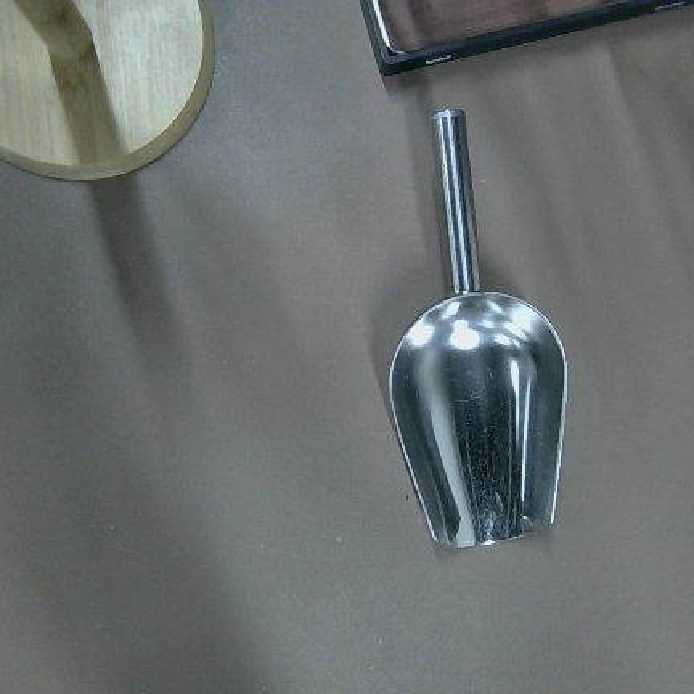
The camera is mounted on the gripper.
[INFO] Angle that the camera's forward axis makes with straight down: 5°
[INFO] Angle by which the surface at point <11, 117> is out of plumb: 88°
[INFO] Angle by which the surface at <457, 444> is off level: 12°
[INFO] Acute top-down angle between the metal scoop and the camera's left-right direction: 80°
